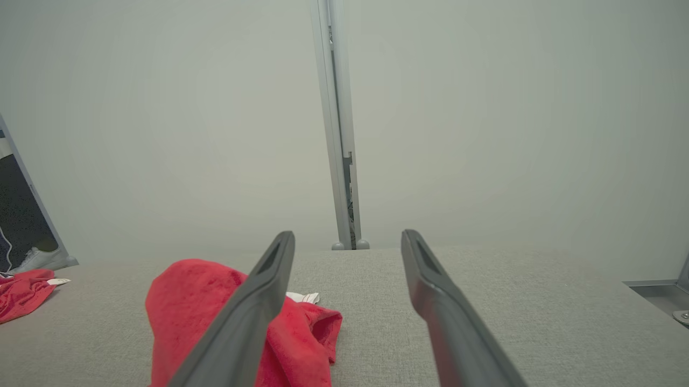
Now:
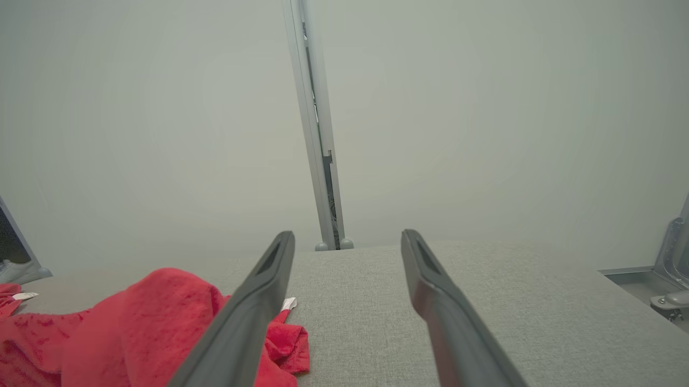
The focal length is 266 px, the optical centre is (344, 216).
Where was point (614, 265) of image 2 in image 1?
[638, 277]
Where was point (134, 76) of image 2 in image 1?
[166, 76]
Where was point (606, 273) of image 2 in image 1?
[630, 284]
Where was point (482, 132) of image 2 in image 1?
[504, 138]
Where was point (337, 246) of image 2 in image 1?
[353, 246]
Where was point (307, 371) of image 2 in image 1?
[333, 362]
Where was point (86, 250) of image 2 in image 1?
[112, 241]
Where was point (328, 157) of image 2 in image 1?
[348, 158]
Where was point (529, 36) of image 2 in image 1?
[555, 42]
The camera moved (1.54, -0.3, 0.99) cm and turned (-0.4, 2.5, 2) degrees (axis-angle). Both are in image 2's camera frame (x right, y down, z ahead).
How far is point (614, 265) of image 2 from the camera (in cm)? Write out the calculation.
Match in image 1: (638, 277)
Lens distortion: too large to triangulate
Depth by eye ≈ 75.0 cm
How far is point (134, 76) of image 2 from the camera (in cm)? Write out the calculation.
Match in image 1: (166, 76)
Lens distortion: small
Corrected for the turn = (166, 76) rotated by (0.4, -2.5, -2) degrees = (143, 76)
Parallax in x = 143 − 134 = 9 px, too small to triangulate
Depth by eye ≈ 62.2 cm
